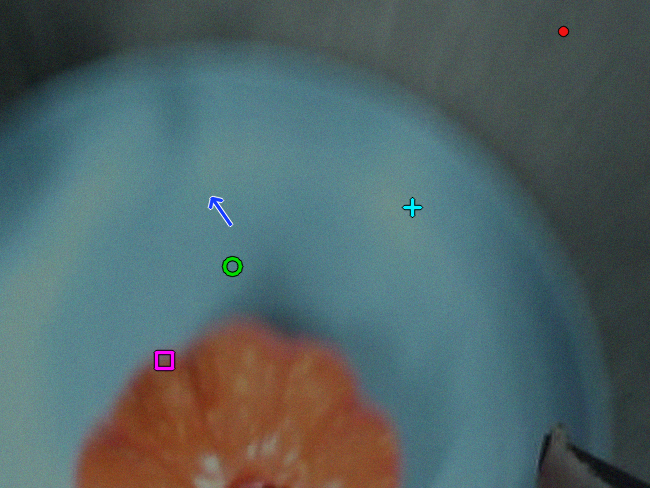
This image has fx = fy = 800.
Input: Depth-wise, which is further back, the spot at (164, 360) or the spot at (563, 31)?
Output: spot at (563, 31)
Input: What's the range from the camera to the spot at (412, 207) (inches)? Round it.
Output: 9
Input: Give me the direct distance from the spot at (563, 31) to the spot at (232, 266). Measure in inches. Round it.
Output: 5
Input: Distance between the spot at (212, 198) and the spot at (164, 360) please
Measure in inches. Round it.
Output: 3
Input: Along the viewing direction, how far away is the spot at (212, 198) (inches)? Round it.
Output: 9
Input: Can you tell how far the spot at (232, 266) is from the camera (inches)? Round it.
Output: 9
